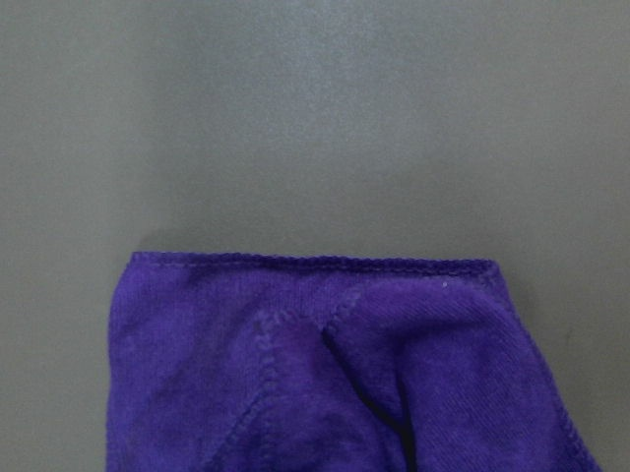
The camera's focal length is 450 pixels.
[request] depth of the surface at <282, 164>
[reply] 17.7 cm
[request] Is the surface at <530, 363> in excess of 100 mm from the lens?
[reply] Yes
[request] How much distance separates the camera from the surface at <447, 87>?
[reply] 17.8 cm
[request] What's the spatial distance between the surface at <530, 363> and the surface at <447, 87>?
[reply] 10.6 cm
